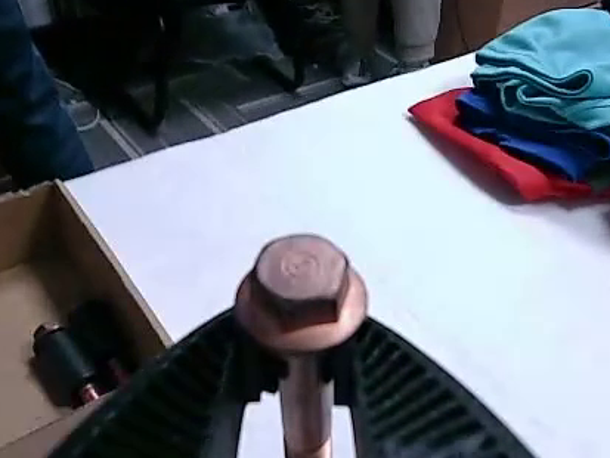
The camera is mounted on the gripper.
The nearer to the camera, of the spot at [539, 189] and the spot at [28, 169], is the spot at [539, 189].
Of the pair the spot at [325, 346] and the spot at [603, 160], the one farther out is the spot at [603, 160].
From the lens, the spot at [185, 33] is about 249.8 centimetres away.
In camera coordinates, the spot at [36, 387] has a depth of 33.8 centimetres.
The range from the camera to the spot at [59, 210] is 39.0 centimetres.
